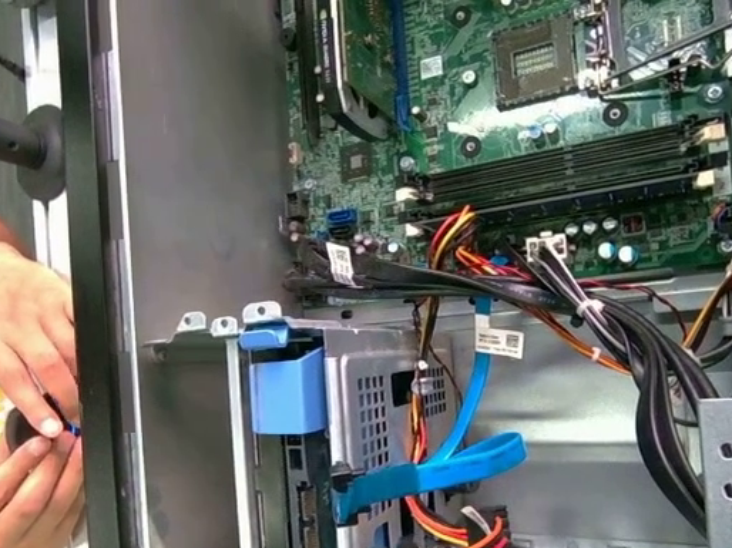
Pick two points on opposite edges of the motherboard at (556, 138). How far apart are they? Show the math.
Real size ≈ 24.6 cm
Endpoints: (289, 138), (729, 138)
Apparent size = 729 − 289 = 440 px
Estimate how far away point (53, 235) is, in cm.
49.8
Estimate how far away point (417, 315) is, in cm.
27.6
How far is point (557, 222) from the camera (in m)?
0.287
